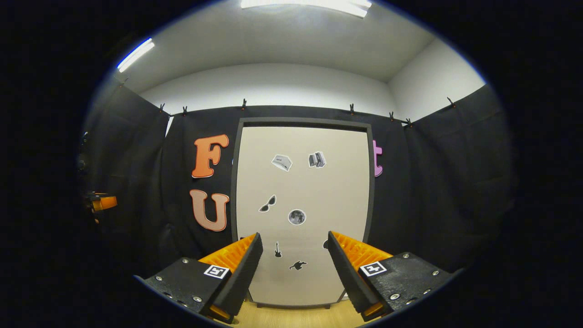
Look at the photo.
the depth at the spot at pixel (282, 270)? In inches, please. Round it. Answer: approx. 11 inches
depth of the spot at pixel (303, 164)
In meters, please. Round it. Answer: approx. 0.32 meters
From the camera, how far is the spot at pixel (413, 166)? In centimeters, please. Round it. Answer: approx. 86 centimeters
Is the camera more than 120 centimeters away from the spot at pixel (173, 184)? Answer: no
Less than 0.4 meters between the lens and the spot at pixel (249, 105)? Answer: no
